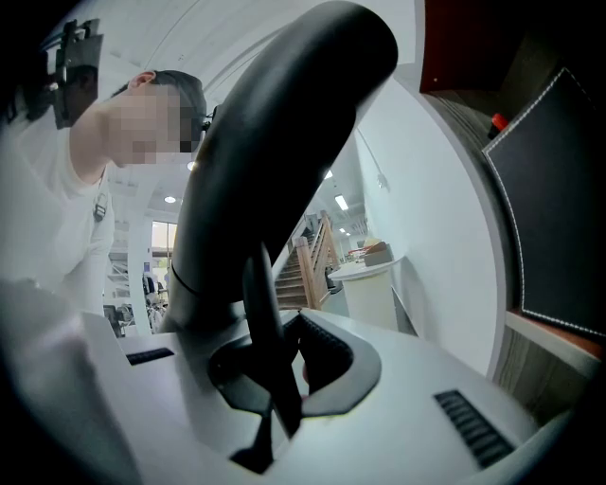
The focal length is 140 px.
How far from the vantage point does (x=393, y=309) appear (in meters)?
0.690

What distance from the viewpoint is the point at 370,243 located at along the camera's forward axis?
6.417ft

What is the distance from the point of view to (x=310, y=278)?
86.03 inches

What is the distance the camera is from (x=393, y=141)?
20.69 inches

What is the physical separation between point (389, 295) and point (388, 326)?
18.9 cm

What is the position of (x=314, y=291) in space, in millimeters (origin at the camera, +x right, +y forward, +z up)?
(174, 2180, -785)

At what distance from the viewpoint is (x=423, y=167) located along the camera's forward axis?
371mm

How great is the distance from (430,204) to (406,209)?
314 mm

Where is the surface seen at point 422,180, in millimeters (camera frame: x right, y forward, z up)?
(443, 417, 229)

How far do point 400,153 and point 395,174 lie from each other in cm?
20.2

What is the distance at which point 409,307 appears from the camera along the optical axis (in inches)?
43.71

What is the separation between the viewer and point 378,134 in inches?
26.61

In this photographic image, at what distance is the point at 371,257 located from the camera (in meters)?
0.800

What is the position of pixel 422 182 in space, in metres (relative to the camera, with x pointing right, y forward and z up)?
(0.447, 0.422, 0.223)

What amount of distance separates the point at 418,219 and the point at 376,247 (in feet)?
1.049

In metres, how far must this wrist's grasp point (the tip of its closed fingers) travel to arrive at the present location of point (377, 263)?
0.800

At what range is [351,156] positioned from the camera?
2172 millimetres

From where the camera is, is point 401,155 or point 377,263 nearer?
point 401,155

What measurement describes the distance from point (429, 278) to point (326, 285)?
8.525ft

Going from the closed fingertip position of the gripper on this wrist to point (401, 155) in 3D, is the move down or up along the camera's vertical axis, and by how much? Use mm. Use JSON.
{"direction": "up", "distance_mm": 437}

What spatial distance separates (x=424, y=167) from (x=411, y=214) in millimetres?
348
